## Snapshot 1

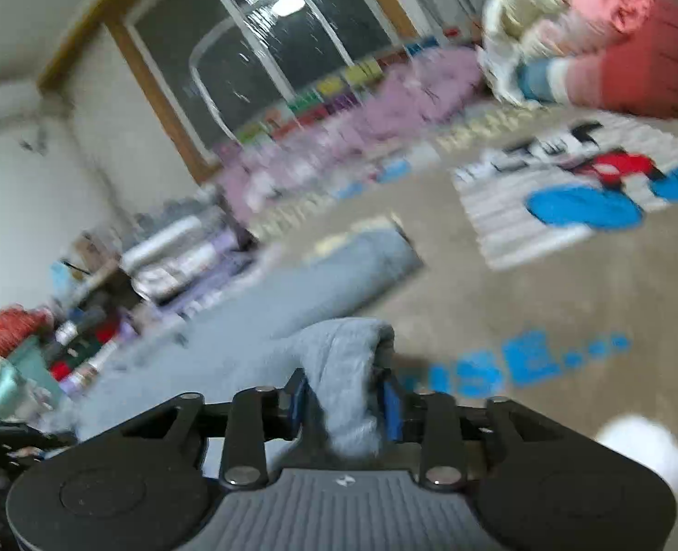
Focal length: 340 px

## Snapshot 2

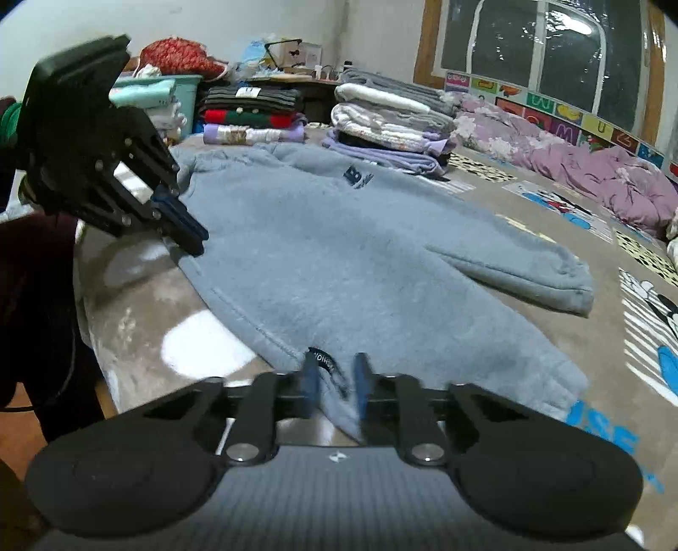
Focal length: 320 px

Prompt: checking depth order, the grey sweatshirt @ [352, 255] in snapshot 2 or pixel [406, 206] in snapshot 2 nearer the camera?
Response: The grey sweatshirt @ [352, 255] in snapshot 2.

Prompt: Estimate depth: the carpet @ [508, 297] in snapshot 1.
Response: Approx. 18.8 centimeters.

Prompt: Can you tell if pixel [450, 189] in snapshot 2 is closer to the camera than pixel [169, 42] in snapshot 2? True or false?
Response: True.

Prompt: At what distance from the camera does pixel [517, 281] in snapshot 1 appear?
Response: Approx. 19.6 centimeters.

